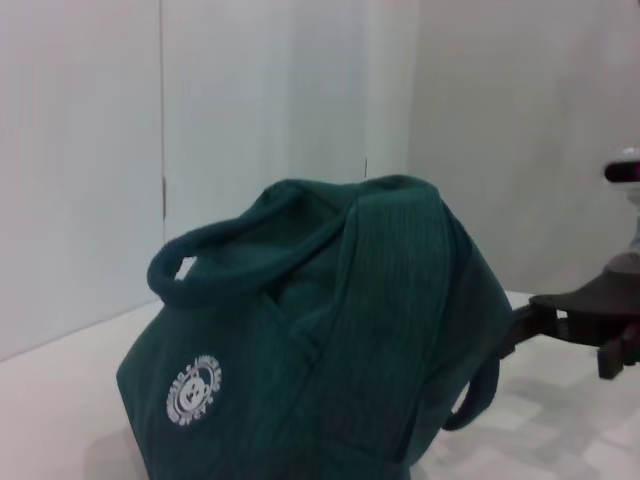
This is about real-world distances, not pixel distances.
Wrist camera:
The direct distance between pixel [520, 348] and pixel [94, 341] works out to 42 cm.
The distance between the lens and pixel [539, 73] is 137 cm.
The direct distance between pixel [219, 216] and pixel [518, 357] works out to 42 cm.
